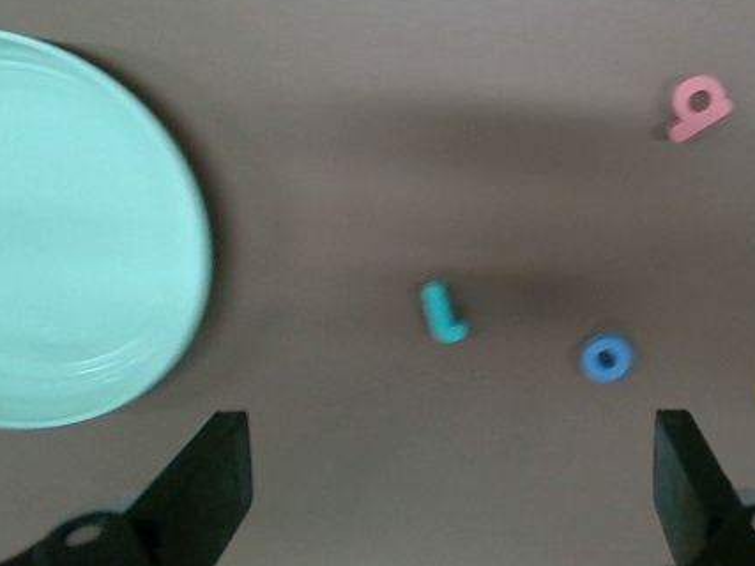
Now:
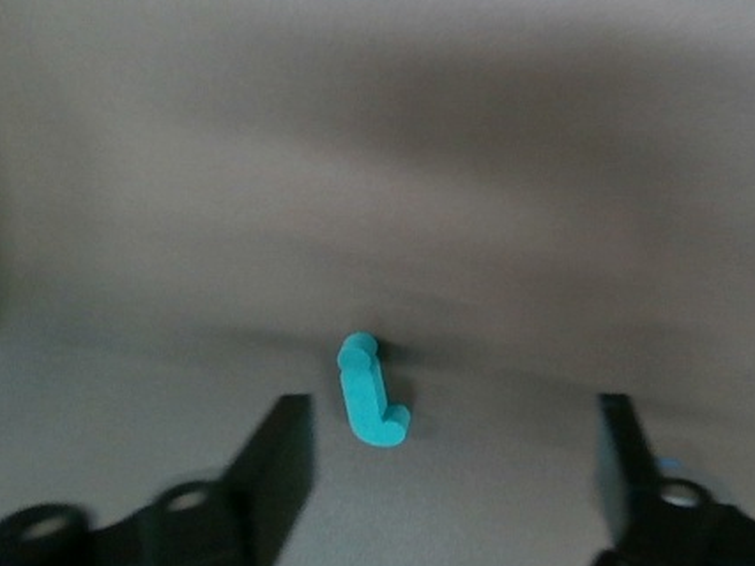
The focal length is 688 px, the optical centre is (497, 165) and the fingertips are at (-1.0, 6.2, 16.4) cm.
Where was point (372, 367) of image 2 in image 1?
[443, 298]
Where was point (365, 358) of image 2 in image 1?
[440, 290]
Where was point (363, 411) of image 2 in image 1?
[438, 323]
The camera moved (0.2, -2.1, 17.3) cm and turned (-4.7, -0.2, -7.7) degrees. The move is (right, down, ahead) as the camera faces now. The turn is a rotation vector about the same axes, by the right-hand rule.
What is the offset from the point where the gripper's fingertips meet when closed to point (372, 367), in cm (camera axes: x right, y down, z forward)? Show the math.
Same point in image 1: (443, 298)
Lens distortion: small
With the camera's turn undone = (443, 298) rotated by (4.7, 0.2, 7.7) degrees = (433, 232)
Disparity in y = 232 − 367 = -135 px
Pixels from centre = 232 − 165 = 67 px
Depth = (focal length × move down − pixels from centre × move ahead) / disparity = (688 × (-2.1) − 67 × 17.3) / (-135) = (-1444.8 − 1159.1) / (-135) = -2603.9 / (-135) = 19.3 cm
Right of the camera = (x − centre x) × depth / focal length = (372 − 497) × 19.3 / 688 = -3.5 cm
Down from the camera = (y − centre y) × depth / focal length = (367 − 165) × 19.3 / 688 = 5.7 cm
From the fingertips = (right, down, depth) − fingertips = (-3.5, 5.7, 19.3) − (-1.0, 6.2, 16.4) = (-2.5, -0.5, 2.9) cm
Between the fingers? no
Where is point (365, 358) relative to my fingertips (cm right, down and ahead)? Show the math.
Same point in image 1: (440, 290)
Lens distortion: small
With the camera's turn undone = (440, 290) rotated by (4.7, 0.2, 7.7) degrees = (431, 224)
Disparity in y = 224 − 358 = -134 px
Pixels from centre = 224 − 165 = 59 px
Depth = (focal length × move down − pixels from centre × move ahead) / disparity = (688 × (-2.1) − 59 × 17.3) / (-134) = (-1444.8 − 1020.7) / (-134) = -2465.5 / (-134) = 18.4 cm
Right of the camera = (x − centre x) × depth / focal length = (365 − 497) × 18.4 / 688 = -3.5 cm
Down from the camera = (y − centre y) × depth / focal length = (358 − 165) × 18.4 / 688 = 5.2 cm
From the fingertips = (right, down, depth) − fingertips = (-3.5, 5.2, 18.4) − (-1.0, 6.2, 16.4) = (-2.5, -1.0, 2.0) cm
Between the fingers? no
